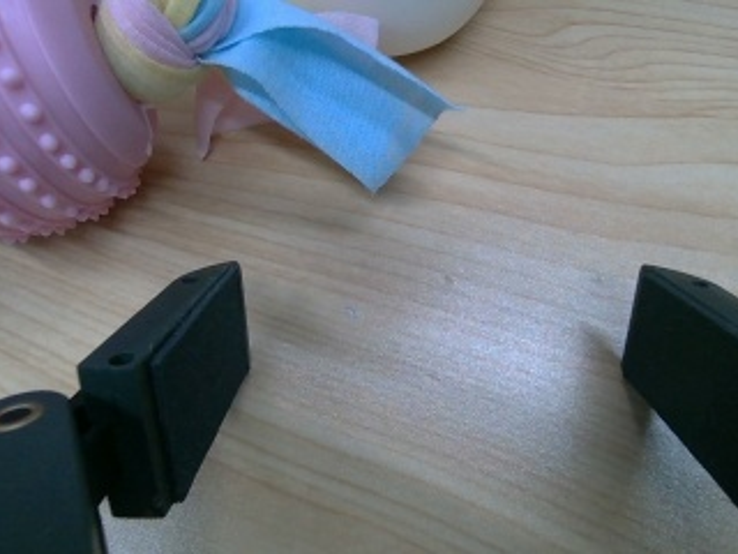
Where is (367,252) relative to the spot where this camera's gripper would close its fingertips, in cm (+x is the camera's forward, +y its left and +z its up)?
(0.2, 1.5, 1.2)

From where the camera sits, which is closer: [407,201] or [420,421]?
[420,421]

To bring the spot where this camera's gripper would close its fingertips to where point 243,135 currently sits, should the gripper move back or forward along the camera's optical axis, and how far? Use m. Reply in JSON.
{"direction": "forward", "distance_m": 0.020}

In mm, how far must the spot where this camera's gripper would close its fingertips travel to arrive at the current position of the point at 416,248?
14

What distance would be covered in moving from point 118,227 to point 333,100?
0.059 metres

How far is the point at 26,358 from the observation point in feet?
0.348

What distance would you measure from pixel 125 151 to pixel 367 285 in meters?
0.055

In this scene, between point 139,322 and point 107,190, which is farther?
point 107,190

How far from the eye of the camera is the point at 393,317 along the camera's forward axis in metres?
0.106

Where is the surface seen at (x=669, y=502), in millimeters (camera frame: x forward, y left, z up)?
(86, -54, -40)

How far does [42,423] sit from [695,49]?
17.7 centimetres

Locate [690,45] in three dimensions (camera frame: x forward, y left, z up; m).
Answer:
(0.142, -0.095, 0.068)

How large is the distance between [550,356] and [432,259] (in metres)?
0.032

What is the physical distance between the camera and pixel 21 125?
84 millimetres

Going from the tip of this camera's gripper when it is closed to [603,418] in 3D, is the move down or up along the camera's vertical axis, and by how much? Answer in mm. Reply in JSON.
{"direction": "down", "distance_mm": 21}

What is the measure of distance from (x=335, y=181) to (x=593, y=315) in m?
0.067

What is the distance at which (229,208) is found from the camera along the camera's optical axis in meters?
0.121

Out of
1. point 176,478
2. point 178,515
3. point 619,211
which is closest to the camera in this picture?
point 176,478

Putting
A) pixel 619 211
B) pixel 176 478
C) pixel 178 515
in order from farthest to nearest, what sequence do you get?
1. pixel 619 211
2. pixel 178 515
3. pixel 176 478

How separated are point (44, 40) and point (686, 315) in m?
0.108

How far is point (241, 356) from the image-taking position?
95 mm

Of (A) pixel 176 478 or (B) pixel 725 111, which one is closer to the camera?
(A) pixel 176 478

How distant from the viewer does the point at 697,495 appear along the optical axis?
0.086 metres

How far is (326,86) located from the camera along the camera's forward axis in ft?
0.342

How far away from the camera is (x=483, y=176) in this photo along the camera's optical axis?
12.2 cm

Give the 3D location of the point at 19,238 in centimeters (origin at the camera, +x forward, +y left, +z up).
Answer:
(10.3, 6.9, 0.8)

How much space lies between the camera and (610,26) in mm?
147
